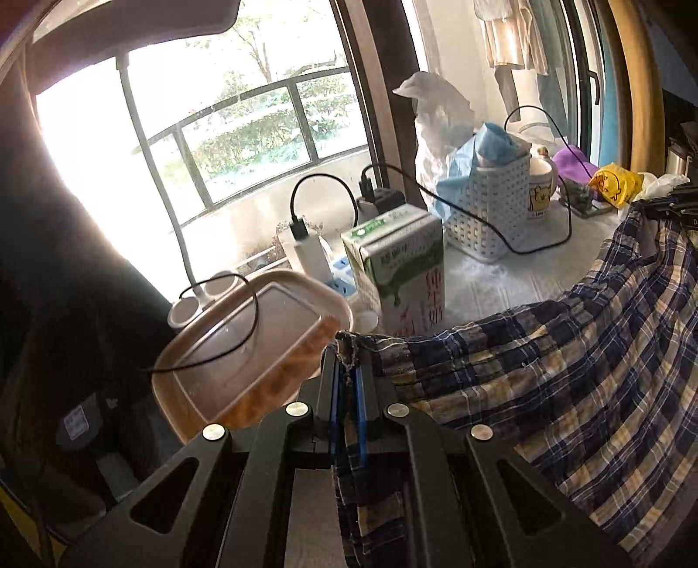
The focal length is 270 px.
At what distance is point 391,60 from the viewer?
0.228 metres

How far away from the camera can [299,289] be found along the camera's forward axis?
8.67 inches

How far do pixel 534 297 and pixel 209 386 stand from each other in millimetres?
308

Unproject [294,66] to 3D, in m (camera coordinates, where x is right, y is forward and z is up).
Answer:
(-0.318, 1.222, 1.390)

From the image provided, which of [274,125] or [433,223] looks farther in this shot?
[274,125]

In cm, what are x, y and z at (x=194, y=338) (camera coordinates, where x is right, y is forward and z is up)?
(-12.1, 18.9, -3.9)

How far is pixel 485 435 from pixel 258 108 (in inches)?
70.45

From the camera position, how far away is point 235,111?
1255 mm

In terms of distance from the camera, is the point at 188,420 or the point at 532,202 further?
the point at 532,202

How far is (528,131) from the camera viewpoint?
4.202 feet

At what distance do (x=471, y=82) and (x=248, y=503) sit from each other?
2.315m

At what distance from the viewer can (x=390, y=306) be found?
18.7cm

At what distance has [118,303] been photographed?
16.3cm

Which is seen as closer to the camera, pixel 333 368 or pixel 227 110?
pixel 333 368

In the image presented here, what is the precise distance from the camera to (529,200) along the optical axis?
0.820 feet

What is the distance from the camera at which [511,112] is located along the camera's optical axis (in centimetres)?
125.1

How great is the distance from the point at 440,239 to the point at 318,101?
5.774 feet

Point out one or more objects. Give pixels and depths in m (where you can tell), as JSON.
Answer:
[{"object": "white basket", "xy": [493, 210], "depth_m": 0.228}, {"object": "lidded tan food box", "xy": [249, 350], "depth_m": 0.181}, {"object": "milk carton", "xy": [399, 271], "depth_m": 0.175}, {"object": "pants", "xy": [567, 385]}]
